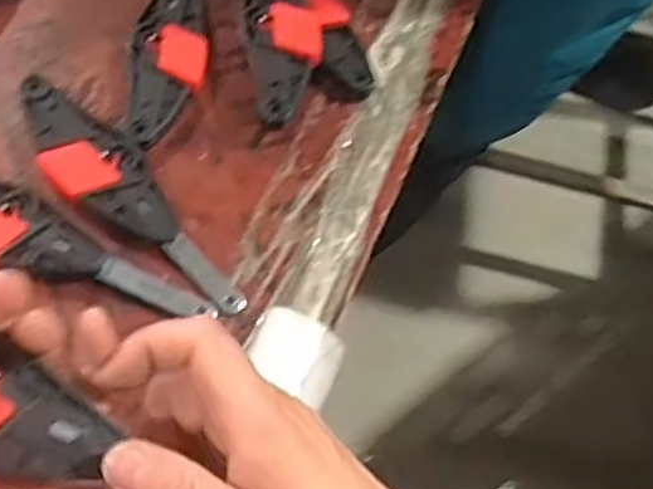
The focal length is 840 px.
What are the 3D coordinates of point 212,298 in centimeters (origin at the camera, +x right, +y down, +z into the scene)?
(-5.9, 2.8, 42.8)

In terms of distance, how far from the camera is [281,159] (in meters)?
0.476

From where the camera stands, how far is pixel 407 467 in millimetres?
1177

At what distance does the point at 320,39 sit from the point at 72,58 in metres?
0.148

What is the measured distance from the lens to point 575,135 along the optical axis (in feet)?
4.622

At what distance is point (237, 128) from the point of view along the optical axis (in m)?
0.480

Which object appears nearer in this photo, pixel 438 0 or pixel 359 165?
pixel 359 165

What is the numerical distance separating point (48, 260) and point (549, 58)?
0.473 m

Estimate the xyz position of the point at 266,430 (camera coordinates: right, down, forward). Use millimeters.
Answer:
(-21, 63, 285)

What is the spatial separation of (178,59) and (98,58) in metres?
0.051

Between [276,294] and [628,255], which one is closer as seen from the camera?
[276,294]

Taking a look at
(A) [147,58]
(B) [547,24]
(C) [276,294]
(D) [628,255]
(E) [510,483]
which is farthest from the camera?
(D) [628,255]

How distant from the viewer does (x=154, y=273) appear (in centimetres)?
42.8

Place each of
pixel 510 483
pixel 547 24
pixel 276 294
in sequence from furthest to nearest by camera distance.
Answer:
pixel 510 483 > pixel 547 24 > pixel 276 294

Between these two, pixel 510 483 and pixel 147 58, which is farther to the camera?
pixel 510 483

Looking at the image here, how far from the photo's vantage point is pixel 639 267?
1.338m

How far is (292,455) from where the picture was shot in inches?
11.19

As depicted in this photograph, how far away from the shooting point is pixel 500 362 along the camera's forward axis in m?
1.153

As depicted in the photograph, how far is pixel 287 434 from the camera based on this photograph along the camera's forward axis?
286 millimetres

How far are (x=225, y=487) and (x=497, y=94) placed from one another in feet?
1.874

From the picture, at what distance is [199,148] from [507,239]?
878mm

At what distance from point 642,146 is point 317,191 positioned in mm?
1105

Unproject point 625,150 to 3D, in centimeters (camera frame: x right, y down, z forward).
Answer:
(47.9, -15.3, 143.1)
